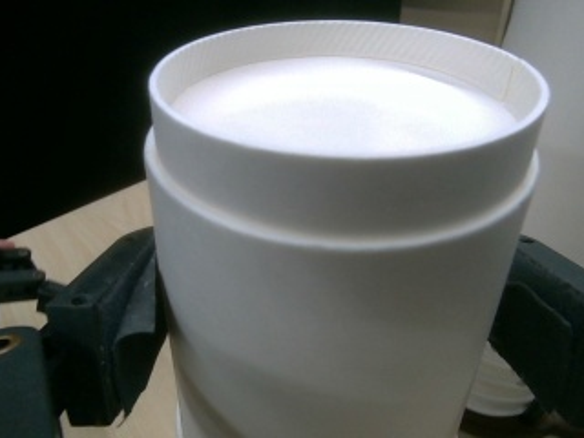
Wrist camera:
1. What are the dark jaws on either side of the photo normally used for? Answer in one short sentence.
They are used for gripping and holding objects.
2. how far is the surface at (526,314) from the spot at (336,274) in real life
Just about 4.8 cm.
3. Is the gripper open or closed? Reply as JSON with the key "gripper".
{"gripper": "open"}
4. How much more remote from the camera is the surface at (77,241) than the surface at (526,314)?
It's 33.8 cm farther away.
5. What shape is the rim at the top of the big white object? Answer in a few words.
A round ring.
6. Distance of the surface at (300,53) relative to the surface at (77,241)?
Roughly 40.3 cm in a straight line.
